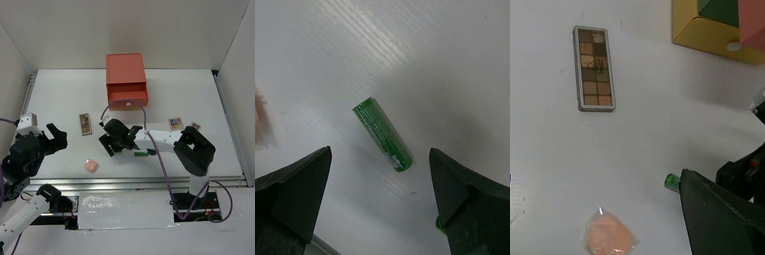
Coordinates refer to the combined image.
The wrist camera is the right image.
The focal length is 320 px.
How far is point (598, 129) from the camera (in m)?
0.442
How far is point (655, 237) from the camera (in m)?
0.426
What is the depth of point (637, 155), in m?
0.450
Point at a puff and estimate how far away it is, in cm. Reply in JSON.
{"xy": [610, 240], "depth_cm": 39.5}
